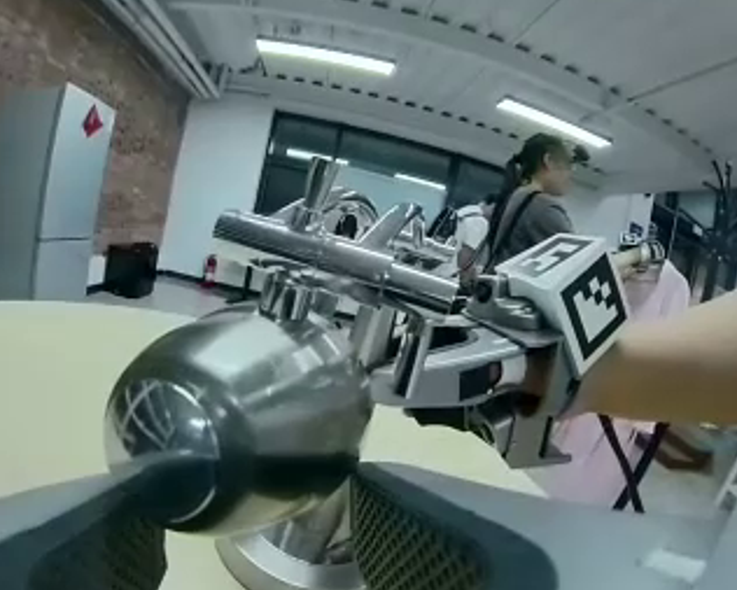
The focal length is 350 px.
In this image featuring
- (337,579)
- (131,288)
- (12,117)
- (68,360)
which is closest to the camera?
(337,579)

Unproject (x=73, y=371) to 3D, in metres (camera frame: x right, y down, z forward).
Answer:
(-0.357, 0.099, 0.324)

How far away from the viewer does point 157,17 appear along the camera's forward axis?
1798 millimetres

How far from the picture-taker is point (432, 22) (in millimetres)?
2244

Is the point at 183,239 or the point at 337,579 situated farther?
the point at 183,239

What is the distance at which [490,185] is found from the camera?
436.5 cm

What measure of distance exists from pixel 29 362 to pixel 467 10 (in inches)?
114.11

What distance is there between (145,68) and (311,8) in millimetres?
1579

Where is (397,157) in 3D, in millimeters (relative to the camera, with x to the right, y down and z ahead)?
(390, -1602, 4102)

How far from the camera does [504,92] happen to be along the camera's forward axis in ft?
10.28

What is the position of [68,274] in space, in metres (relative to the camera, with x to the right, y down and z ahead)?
(-1.551, -0.125, 1.391)

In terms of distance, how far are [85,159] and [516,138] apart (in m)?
4.44

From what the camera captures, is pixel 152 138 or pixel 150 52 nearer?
pixel 150 52

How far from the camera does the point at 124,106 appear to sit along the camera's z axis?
2.21 metres

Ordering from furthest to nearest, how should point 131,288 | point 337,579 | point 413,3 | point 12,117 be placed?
point 131,288
point 413,3
point 12,117
point 337,579

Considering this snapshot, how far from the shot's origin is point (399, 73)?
10.457ft

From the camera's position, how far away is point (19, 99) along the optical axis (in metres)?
0.99

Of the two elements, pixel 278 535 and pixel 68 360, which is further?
pixel 68 360

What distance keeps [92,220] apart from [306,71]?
9.385 ft

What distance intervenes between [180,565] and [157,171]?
3.89 m

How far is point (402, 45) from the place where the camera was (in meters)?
2.69

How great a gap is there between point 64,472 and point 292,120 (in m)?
4.19

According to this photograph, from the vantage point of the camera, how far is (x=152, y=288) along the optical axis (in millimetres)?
2972
